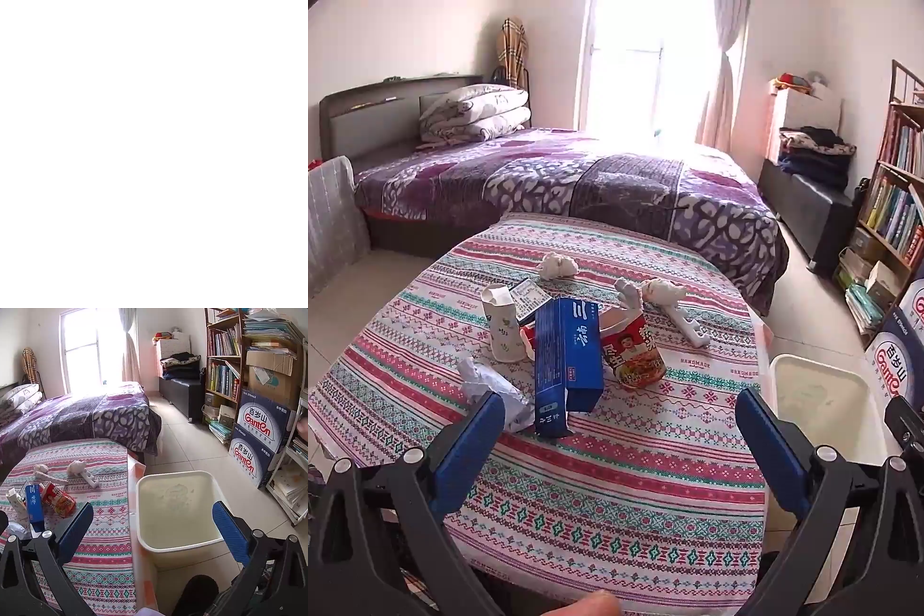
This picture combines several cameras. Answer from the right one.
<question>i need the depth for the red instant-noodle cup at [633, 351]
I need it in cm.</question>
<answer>31.4cm</answer>
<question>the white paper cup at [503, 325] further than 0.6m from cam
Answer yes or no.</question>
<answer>no</answer>
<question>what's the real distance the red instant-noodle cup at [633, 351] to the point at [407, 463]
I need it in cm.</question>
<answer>26.8cm</answer>
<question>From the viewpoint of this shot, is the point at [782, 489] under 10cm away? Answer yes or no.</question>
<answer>yes</answer>
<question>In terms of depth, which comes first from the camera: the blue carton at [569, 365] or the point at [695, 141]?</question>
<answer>the blue carton at [569, 365]</answer>
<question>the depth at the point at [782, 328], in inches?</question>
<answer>33.7in</answer>
